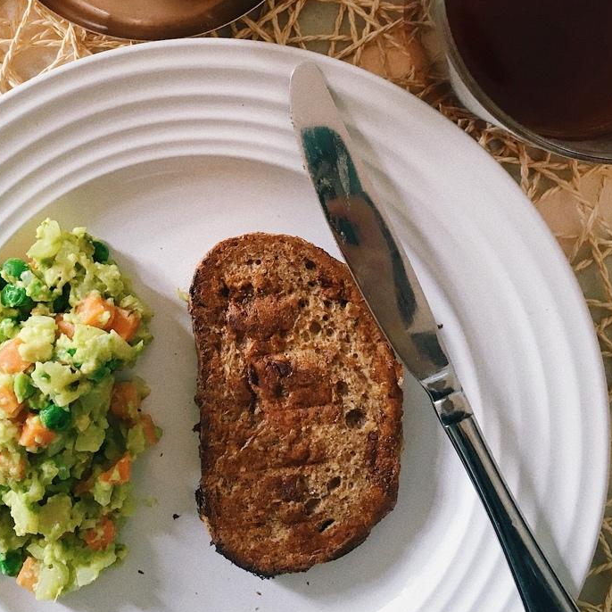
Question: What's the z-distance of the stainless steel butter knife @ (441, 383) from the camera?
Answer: about 37.3 centimetres

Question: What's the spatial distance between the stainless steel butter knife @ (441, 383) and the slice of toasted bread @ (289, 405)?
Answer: about 5.0 centimetres

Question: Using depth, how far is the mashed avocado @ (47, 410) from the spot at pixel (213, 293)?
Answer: about 6.7 centimetres

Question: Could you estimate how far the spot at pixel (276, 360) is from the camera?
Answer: about 38.5 centimetres

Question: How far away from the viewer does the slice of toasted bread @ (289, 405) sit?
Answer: about 38.5 centimetres

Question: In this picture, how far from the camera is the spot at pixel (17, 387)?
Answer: about 35.5 centimetres

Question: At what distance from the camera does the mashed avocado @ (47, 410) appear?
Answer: about 35.4 centimetres

